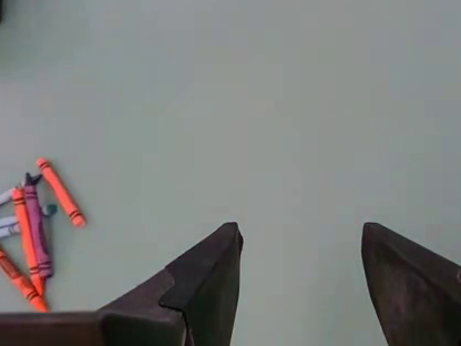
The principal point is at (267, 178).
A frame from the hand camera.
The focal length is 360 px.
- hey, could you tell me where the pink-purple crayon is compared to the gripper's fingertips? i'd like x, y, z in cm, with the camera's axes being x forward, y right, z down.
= [17.6, -18.9, 4.9]
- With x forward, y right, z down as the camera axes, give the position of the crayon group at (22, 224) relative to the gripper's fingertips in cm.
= [18.4, -21.3, 1.9]
